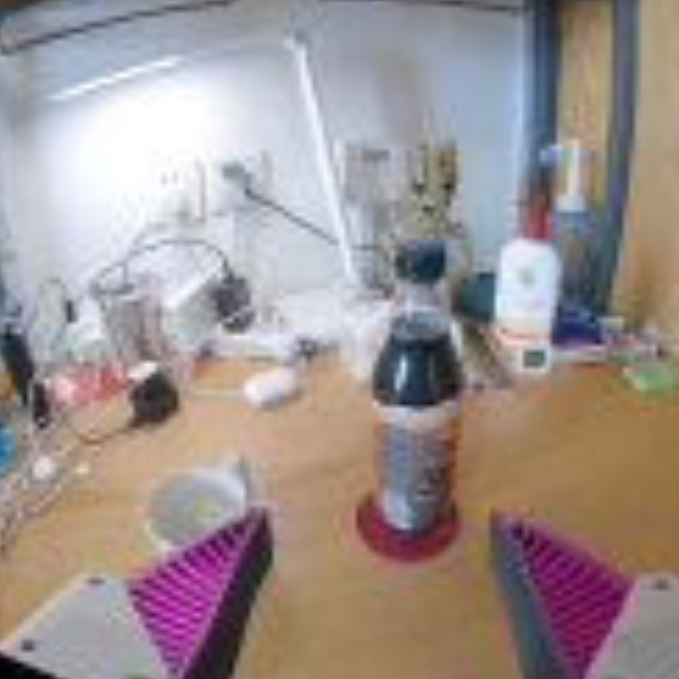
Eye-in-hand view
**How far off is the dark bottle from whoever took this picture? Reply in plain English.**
Looks like 11.9 in.

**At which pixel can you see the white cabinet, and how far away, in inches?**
There isn't a white cabinet in this view.

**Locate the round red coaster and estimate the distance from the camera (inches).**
column 414, row 537, 14.8 in

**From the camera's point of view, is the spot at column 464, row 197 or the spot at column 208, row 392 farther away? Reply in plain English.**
The farther one is the spot at column 464, row 197.

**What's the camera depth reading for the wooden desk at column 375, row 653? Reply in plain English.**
Depth: 11.4 in.

